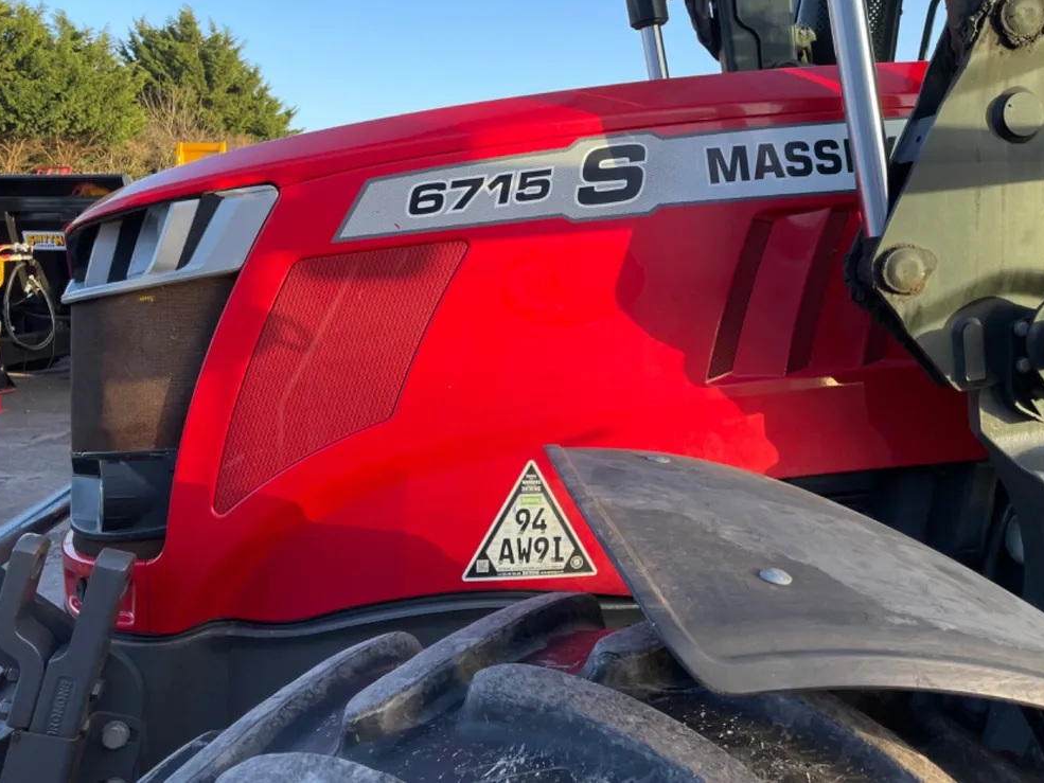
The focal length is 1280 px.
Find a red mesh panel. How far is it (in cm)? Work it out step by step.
Position in the image: (331, 356)
Edge pixels: (214, 503), (427, 244)
Span in the image = sqrt((427 - 214)^2 + (503 - 244)^2) = 335 px
True span ≈ 54.4 cm
Depth = focal length * true span / span in the image = 1280 * 54.4 / 335 = 207.9 cm
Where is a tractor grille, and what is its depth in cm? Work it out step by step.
Position in the image: (146, 351)
Edge pixels: (93, 554), (184, 198)
Span in the image = sqrt((184 - 93)^2 + (554 - 198)^2) = 367 px
True span ≈ 61.0 cm
Depth = focal length * true span / span in the image = 1280 * 61.0 / 367 = 212.8 cm
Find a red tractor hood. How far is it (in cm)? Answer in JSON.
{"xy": [536, 124], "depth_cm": 208.1}
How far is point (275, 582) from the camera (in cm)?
208.2
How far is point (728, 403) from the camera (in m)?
2.117
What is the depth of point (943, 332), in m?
1.861
